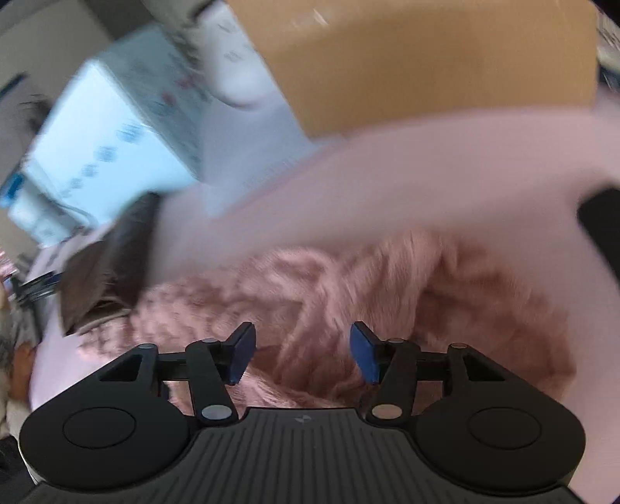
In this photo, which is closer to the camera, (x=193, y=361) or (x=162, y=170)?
(x=193, y=361)

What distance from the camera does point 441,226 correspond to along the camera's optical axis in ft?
0.713

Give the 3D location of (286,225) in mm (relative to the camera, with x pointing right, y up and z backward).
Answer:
(-16, 38, -298)

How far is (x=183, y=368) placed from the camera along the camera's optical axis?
0.080 metres

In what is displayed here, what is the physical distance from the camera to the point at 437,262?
170 mm

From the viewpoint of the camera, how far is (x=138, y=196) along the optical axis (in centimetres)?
46.1

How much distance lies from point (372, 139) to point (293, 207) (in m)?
0.125

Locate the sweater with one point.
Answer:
(349, 287)

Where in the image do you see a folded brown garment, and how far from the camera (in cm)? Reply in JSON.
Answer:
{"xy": [104, 271], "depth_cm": 34.1}

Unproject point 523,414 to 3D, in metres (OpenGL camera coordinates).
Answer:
(0.053, -0.036, -0.047)

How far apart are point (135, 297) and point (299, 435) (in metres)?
0.337

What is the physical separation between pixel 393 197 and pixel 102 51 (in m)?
0.429

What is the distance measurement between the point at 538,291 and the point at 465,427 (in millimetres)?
167

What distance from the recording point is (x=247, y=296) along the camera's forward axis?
0.241m

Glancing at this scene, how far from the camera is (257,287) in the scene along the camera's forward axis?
0.242 m

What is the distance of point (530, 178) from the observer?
0.196 metres

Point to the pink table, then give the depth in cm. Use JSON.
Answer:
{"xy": [426, 174], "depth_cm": 25.3}

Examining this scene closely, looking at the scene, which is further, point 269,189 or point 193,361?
point 269,189

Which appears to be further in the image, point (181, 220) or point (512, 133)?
point (181, 220)

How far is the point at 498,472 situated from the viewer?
34 millimetres
